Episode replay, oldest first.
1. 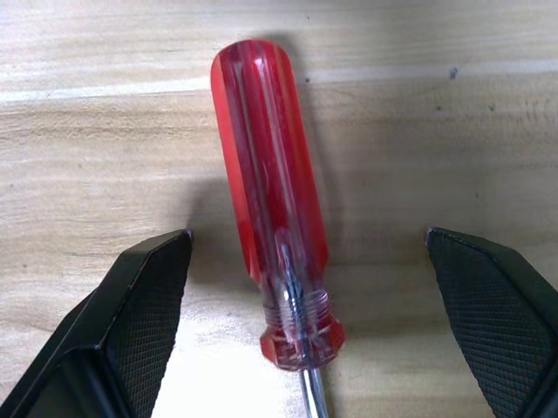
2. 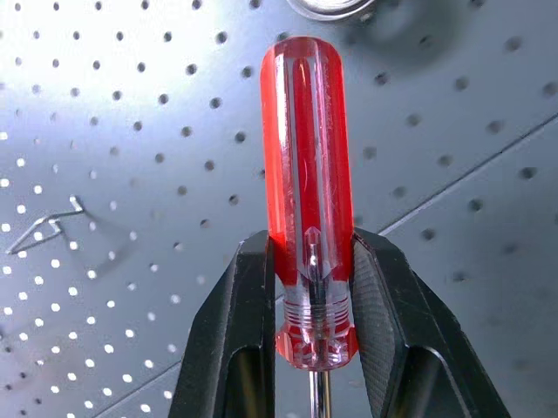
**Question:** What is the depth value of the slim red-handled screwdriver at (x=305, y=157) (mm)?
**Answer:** Close to 90 millimetres.

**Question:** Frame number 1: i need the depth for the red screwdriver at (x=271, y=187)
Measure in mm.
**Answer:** About 90 millimetres.

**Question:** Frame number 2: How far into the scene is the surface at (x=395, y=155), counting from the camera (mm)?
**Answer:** It's roughly 177 millimetres from the lens.

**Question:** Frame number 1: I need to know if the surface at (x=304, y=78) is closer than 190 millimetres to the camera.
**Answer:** Yes.

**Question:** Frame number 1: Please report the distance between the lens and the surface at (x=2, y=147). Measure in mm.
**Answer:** The surface at (x=2, y=147) sits about 112 millimetres away.

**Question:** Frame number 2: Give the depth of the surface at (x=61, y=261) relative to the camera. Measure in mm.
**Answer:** Looks like 237 millimetres.

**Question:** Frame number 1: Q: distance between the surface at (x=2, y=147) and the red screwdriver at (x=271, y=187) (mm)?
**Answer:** Roughly 94 millimetres.

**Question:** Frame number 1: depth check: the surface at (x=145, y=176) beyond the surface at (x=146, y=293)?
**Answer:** Yes.

